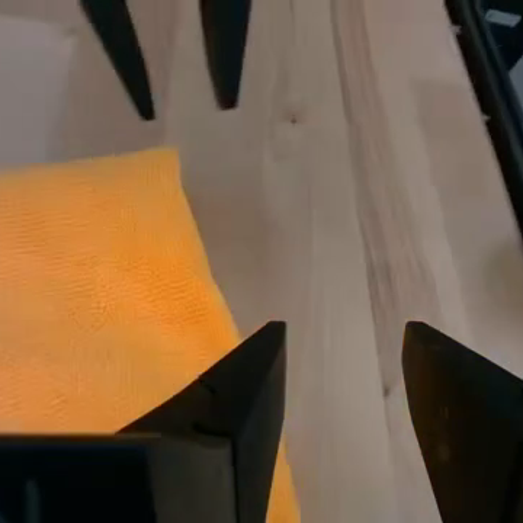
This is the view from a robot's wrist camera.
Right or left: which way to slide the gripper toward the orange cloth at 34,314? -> left
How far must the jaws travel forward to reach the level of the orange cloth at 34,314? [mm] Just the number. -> 55
